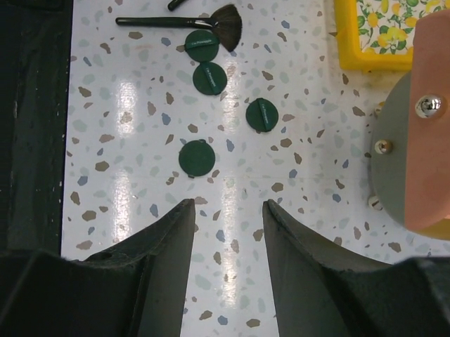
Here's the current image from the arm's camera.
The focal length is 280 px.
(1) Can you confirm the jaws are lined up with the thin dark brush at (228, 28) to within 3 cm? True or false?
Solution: false
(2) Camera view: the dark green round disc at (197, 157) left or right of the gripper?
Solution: Pretty sure it's left.
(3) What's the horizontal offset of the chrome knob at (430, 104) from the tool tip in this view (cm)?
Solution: Roughly 17.4 cm to the right for the chrome knob at (430, 104).
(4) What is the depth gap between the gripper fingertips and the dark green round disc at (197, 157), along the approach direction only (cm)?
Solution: That'd be 19.5 cm.
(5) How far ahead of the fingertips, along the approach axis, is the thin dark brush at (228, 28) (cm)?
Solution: 36.1 cm ahead.
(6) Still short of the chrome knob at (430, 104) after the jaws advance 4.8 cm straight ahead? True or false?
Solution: true
